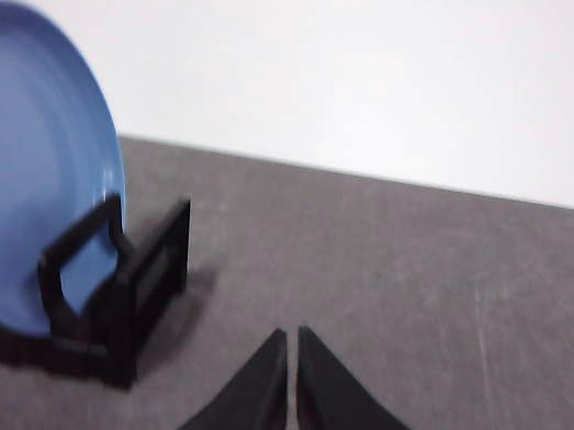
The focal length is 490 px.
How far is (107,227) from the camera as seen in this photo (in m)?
0.38

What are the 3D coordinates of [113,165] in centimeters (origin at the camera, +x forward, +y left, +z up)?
(40.4, 14.1, 4.0)

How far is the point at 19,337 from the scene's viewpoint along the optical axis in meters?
0.30

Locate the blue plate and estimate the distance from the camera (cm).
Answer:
(11, 153), 31.8 cm

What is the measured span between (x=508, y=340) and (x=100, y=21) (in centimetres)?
63.2

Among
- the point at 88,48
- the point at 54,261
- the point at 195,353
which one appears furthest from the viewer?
the point at 88,48

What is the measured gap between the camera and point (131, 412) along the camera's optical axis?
0.941 ft

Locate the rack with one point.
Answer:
(126,283)

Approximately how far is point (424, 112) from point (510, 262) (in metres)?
0.26

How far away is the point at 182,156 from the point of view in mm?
710

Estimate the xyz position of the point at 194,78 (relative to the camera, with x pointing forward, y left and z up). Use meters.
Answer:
(0.706, 0.130, 0.193)

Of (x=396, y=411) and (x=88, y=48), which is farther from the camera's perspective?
(x=88, y=48)

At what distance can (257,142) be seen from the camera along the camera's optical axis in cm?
73.7

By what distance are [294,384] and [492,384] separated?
0.477 ft

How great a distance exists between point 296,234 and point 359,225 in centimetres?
8.5

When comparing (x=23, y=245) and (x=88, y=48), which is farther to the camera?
(x=88, y=48)

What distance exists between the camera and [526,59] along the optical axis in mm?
656

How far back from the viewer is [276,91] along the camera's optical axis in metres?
0.70

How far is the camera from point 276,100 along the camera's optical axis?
70.9 centimetres
